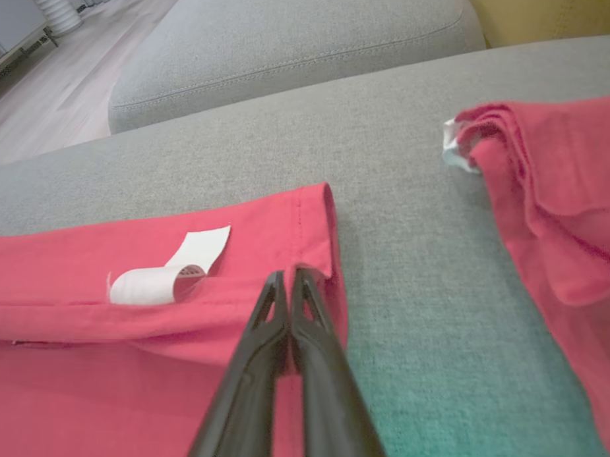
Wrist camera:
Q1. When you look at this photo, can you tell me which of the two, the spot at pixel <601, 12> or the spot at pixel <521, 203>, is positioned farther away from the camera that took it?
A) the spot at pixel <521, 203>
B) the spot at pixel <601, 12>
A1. B

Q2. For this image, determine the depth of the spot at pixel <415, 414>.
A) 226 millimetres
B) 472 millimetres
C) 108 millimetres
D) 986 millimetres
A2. C

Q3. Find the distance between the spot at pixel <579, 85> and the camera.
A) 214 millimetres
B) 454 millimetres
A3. A

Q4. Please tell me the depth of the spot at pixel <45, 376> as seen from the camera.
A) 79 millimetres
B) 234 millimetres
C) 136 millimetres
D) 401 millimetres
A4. C

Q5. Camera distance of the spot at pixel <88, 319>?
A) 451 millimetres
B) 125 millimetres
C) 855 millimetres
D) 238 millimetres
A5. B

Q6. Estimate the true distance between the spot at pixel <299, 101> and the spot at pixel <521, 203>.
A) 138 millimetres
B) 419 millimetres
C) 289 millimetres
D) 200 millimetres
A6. D

